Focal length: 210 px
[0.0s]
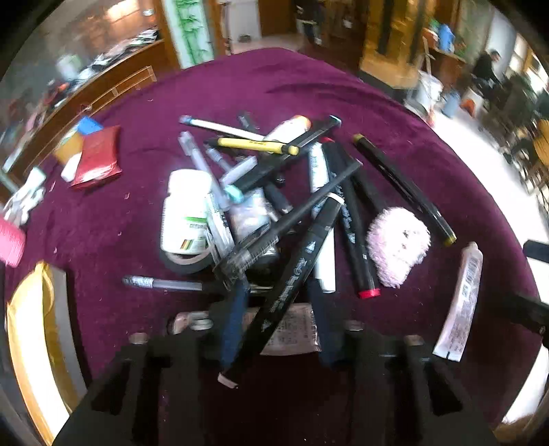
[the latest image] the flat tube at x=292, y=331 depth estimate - 12.2 centimeters
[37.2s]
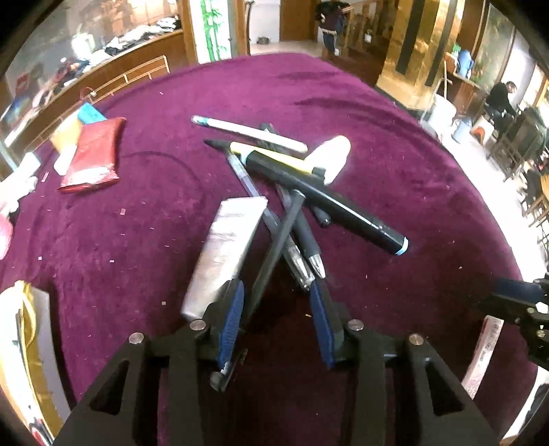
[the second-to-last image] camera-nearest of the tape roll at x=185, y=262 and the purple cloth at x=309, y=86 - The tape roll
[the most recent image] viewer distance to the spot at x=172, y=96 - 27.7 centimeters
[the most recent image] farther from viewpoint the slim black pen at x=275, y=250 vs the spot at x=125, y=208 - The spot at x=125, y=208
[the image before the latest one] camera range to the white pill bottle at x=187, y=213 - 14.7 centimeters
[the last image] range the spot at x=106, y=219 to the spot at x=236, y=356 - 17.3 centimeters
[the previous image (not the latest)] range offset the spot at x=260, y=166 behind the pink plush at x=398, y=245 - 3.3 centimeters
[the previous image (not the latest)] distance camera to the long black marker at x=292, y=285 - 12.9 centimeters
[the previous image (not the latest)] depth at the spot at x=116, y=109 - 34.4 centimeters
